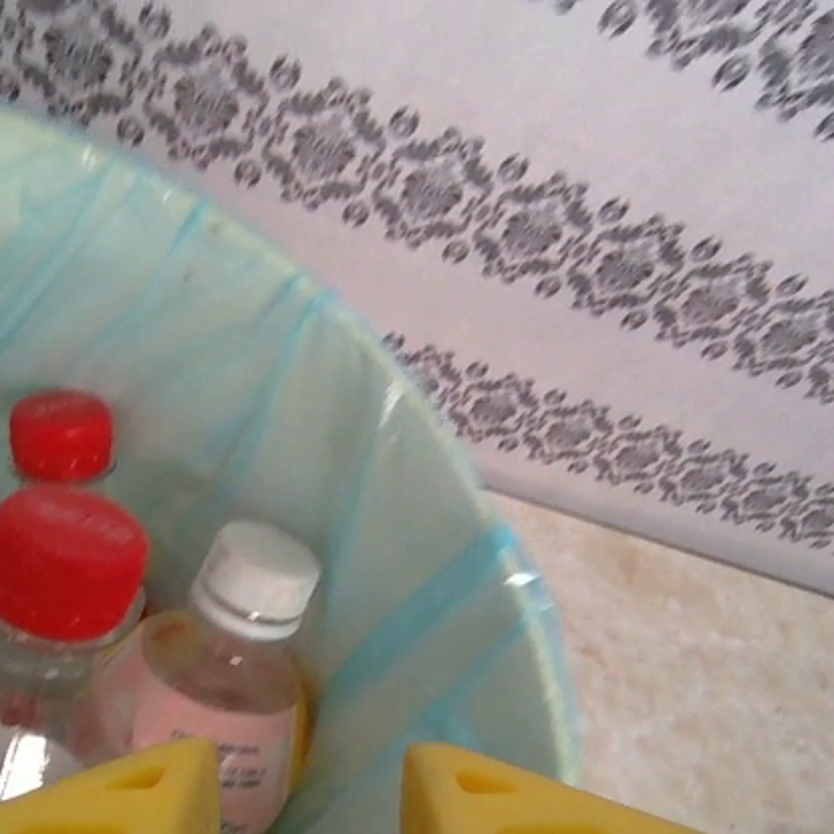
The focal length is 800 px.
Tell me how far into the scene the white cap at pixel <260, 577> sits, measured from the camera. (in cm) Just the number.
20.1
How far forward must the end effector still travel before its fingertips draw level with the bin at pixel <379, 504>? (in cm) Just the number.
10.9
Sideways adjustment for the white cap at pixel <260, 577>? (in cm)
left 1.3
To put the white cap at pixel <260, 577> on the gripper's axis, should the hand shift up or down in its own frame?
down
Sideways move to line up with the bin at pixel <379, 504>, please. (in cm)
right 1.7
